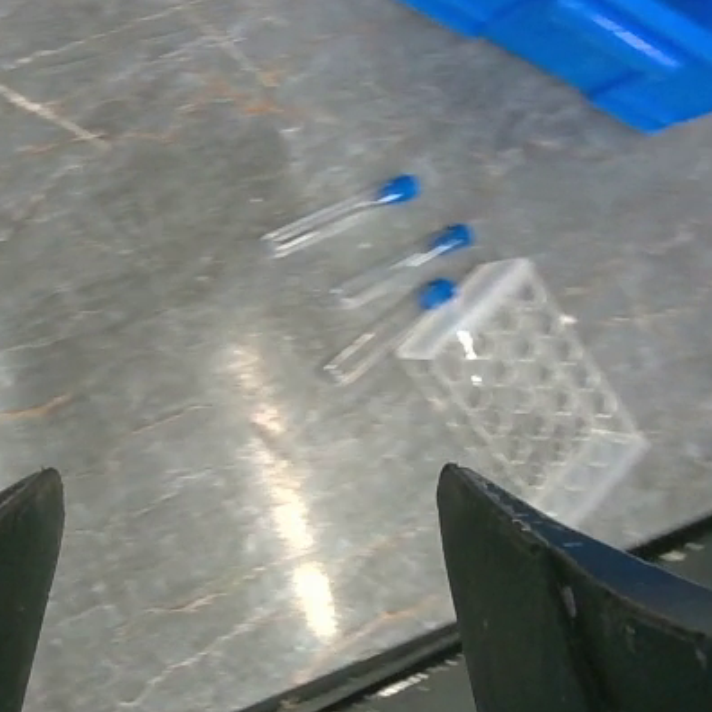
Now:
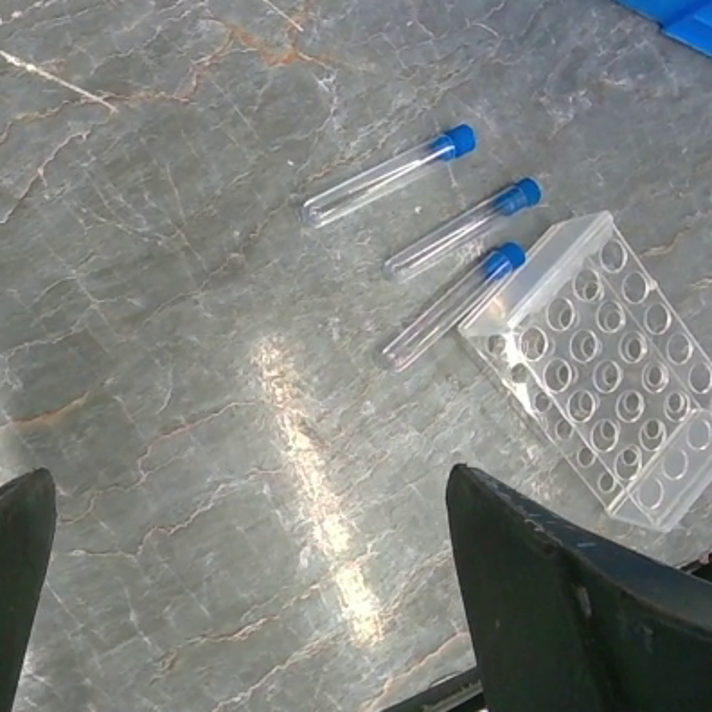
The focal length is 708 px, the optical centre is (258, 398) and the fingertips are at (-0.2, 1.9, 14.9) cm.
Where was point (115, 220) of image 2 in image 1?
[101, 243]
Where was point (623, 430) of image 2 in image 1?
[532, 446]
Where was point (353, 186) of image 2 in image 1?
[310, 223]
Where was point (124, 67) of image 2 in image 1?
[116, 110]
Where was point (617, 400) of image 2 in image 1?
[529, 419]
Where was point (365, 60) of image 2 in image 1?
[327, 113]
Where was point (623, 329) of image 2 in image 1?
[536, 359]
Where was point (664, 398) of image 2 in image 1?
[570, 419]
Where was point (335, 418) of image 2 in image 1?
[284, 423]
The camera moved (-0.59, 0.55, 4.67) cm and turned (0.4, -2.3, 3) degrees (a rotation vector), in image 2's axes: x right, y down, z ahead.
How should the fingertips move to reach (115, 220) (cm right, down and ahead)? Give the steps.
Match in image 1: (101, 243)
Lens distortion: small
Corrected for the turn = (101, 243) rotated by (-0.4, 2.3, -3) degrees = (123, 257)
Parallax in y = 257 - 220 = 37 px
Pixels from centre = 257 - 398 = -141 px
Depth = (focal length * move down - pixels from centre * move ahead) / parallax = (708 * 0.55 - (-141) * 4.67) / 37 = (389.4 - (-658.47)) / 37 = 1047.87 / 37 = 28.3 cm
Right of the camera = (x - centre x) * depth / focal length = (115 - 258) * 28.3 / 708 = -5.7 cm
Down from the camera = (y - centre y) * depth / focal length = (220 - 398) * 28.3 / 708 = -7.1 cm
From the fingertips = (right, down, depth) - fingertips = (-5.7, -7.1, 28.3) - (-0.2, 1.9, 14.9) = (-5.5, -9.0, 13.4) cm
Between the fingers? no
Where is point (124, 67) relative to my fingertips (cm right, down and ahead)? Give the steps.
Match in image 1: (116, 110)
Lens distortion: small
Corrected for the turn = (116, 110) rotated by (-0.4, 2.3, -3) degrees = (131, 125)
Parallax in y = 125 - 67 = 58 px
Pixels from centre = 125 - 398 = -273 px
Depth = (focal length * move down - pixels from centre * move ahead) / parallax = (708 * 0.55 - (-273) * 4.67) / 58 = (389.4 - (-1274.91)) / 58 = 1664.31 / 58 = 28.7 cm
Right of the camera: about -5.5 cm
Down from the camera: about -13.5 cm
From the fingertips = (right, down, depth) - fingertips = (-5.5, -13.5, 28.7) - (-0.2, 1.9, 14.9) = (-5.3, -15.4, 13.8) cm
Between the fingers? no
